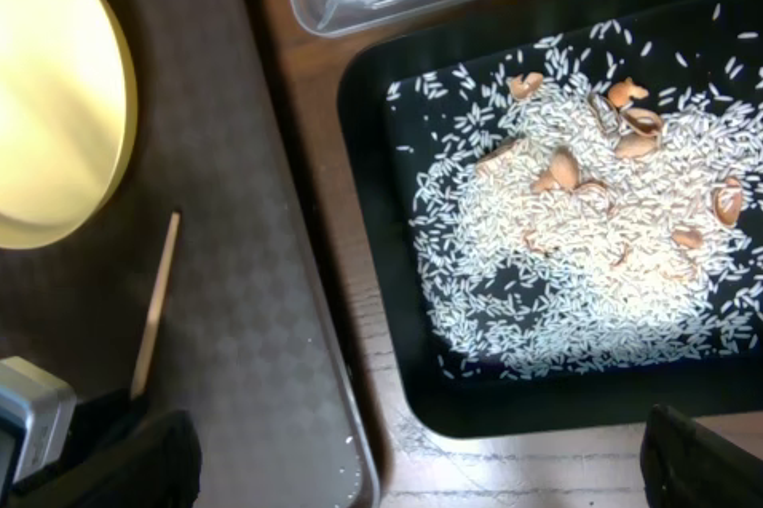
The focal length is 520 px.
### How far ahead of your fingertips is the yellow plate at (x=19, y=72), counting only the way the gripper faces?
259 mm

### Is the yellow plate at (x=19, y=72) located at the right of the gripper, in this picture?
nope

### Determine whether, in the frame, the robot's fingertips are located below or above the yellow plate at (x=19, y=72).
below

